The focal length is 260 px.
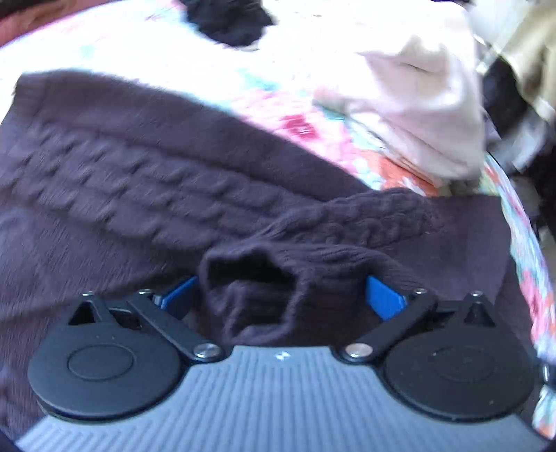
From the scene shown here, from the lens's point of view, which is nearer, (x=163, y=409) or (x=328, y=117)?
(x=163, y=409)

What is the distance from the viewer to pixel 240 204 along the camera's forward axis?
176 mm

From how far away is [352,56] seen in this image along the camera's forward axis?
11.35 inches

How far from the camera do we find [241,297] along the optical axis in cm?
11.8

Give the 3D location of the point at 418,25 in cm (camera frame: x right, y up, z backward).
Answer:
(16.4, 22.8, -21.5)

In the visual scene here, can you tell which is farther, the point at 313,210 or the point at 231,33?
the point at 231,33

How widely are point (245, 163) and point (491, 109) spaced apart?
1.290 m

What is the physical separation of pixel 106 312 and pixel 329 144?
26.8cm

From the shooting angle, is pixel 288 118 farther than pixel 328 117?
No

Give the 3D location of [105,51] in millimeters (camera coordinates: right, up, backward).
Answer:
(-248, 230, -246)

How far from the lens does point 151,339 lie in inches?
2.43

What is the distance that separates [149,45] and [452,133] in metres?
0.424

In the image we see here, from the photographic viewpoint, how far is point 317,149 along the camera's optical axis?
267 mm

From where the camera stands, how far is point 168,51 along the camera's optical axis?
0.967 feet

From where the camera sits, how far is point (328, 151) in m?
0.273

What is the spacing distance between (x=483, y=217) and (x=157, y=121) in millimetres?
360

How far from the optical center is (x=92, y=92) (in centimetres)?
15.9
